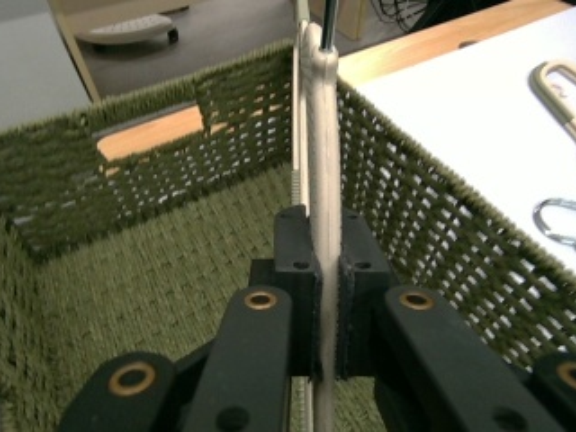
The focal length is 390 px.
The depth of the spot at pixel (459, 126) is 17.1 inches.
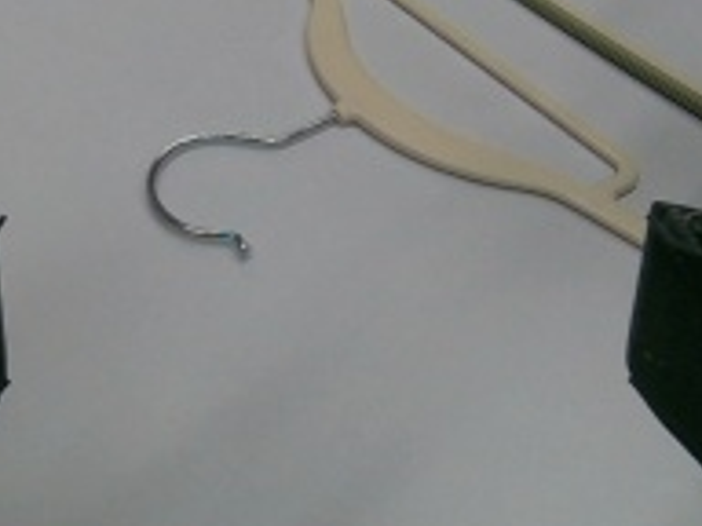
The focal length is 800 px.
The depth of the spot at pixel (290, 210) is 9.8 inches.
